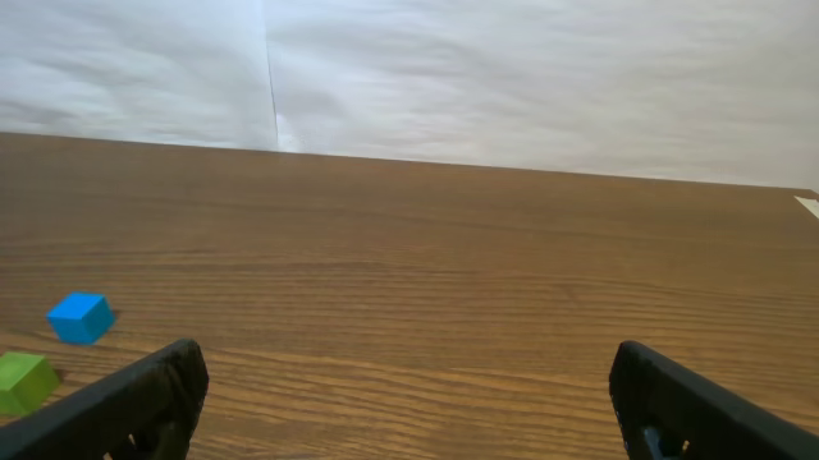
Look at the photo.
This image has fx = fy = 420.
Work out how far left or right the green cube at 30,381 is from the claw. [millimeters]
236 millimeters left

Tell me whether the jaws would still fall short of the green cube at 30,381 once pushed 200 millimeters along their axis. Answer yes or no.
No

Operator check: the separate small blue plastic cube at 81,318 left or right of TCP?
Left

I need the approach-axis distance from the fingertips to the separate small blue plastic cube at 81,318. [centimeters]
Around 15.9 centimeters

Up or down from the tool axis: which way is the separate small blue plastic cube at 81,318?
Down

